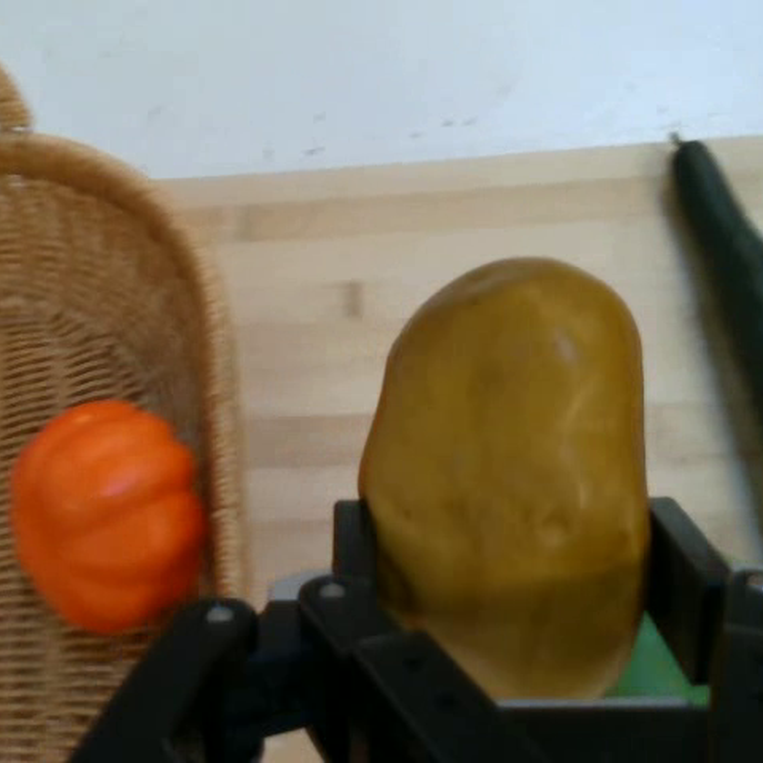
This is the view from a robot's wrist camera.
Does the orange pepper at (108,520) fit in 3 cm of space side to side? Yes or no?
no
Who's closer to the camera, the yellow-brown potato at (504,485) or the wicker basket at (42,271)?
the yellow-brown potato
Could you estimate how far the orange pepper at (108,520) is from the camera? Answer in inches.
12.8 in
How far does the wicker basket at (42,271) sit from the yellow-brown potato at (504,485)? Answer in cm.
34.4 cm
